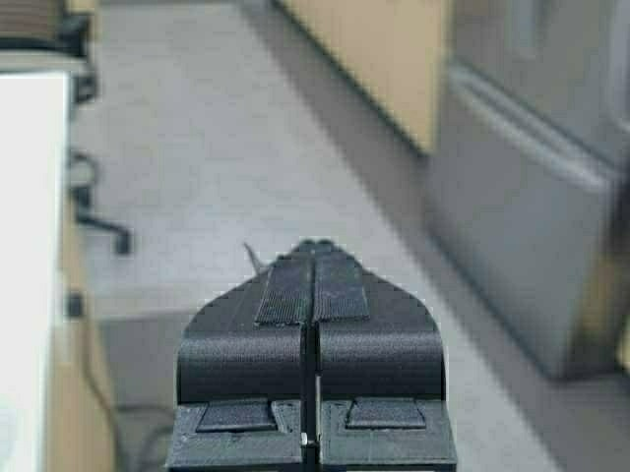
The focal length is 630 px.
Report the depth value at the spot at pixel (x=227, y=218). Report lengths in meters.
approx. 2.14 m
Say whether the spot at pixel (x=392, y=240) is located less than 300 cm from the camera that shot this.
yes
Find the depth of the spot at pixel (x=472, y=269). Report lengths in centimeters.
approx. 185 cm
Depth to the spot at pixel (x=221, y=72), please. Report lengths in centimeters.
approx. 307 cm
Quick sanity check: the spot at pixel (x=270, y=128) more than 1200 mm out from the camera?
yes
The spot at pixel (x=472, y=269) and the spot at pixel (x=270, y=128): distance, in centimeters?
approx. 117 cm
